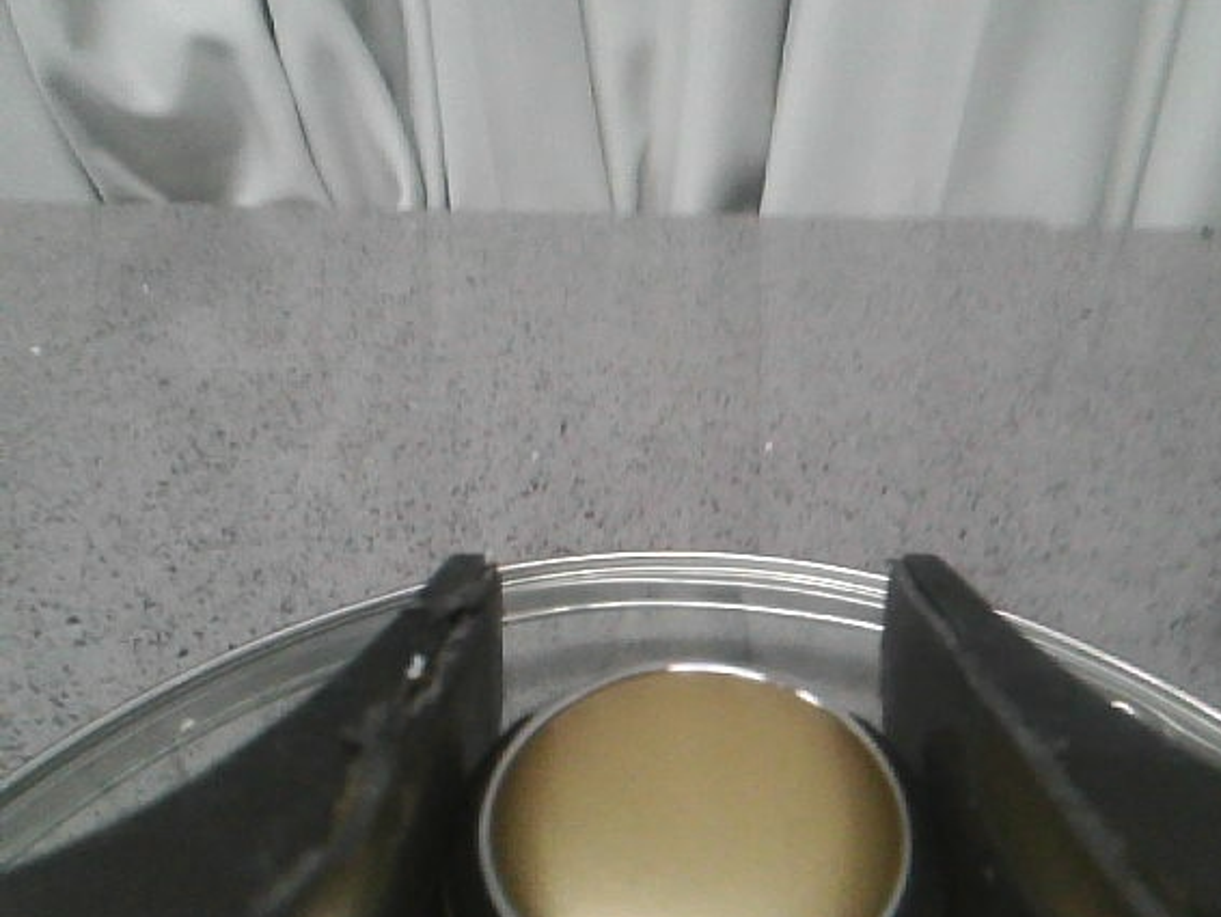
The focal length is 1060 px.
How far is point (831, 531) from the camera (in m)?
0.301
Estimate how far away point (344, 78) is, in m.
0.473
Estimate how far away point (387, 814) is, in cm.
7.2
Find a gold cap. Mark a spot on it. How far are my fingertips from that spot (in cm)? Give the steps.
Where the fingertips would meet: pixel (688, 684), depth ≈ 11.6 cm
Gold cap: pixel (687, 803), depth ≈ 6.6 cm
Forward = object depth - fingertip depth = 6.6 - 11.6 = -5.0 cm
Right of the fingertips ≈ 0.0 cm
Down from the fingertips ≈ -0.7 cm
Distance = sqrt(forward^2 + right^2 + down^2) = sqrt((-5.0)^2 + 0.0^2 + (-0.7)^2) = 5.0 cm
